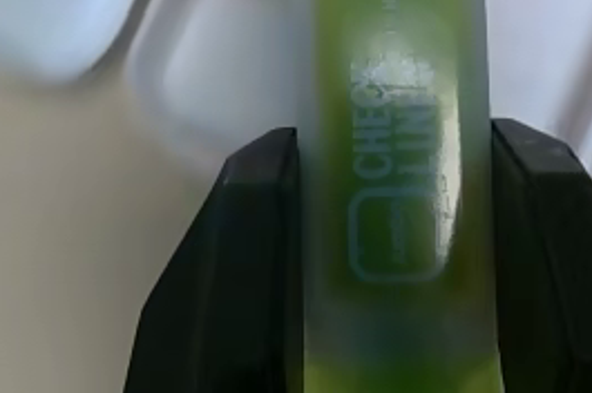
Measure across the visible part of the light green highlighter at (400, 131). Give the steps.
Actual span: about 2.4 cm
Opposite edges: (300, 135), (488, 128)
Span in pixels = sqrt((488 - 300)^2 + (135 - 128)^2) = 188 px
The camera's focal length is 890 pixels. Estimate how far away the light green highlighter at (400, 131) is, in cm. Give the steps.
Depth = focal length * actual span / span in pixels = 890 * 2.4 / 188 = 11.4 cm
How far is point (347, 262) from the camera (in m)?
0.108
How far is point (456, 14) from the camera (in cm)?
11.2
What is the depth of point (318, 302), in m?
0.109
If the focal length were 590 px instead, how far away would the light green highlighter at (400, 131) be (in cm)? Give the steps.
Depth = focal length * actual span / span in pixels = 590 * 2.4 / 188 = 7.5 cm
